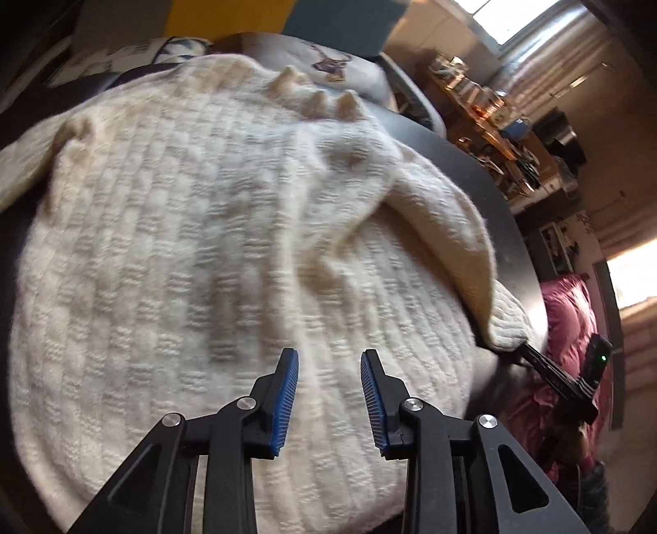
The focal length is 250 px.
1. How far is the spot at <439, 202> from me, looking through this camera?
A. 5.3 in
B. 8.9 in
B
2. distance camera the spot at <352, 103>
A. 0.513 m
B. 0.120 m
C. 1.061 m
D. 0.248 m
D
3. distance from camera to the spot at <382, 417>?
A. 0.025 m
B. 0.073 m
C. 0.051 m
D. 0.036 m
B
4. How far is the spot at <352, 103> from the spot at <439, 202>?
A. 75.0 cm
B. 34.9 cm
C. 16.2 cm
C
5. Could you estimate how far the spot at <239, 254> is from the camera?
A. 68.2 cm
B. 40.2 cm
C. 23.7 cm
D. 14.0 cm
D
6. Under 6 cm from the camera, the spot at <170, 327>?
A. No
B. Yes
A
